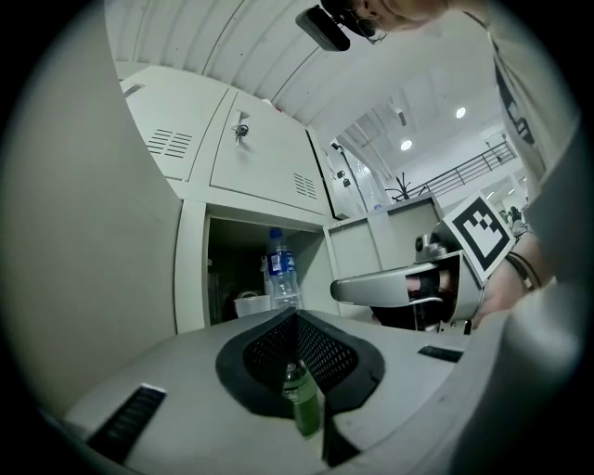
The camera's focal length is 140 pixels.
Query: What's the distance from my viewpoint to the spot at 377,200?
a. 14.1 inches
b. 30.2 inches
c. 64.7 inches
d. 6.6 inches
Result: b.
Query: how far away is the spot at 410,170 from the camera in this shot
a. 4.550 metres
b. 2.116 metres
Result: a.
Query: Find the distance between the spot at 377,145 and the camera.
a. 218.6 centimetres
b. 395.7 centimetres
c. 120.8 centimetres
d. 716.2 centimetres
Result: b.
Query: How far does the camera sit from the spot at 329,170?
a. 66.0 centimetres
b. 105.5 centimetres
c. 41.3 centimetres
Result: c.
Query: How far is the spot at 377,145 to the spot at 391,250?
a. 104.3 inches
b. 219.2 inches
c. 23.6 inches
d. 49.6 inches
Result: b.
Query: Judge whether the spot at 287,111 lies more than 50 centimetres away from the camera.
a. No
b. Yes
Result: b.
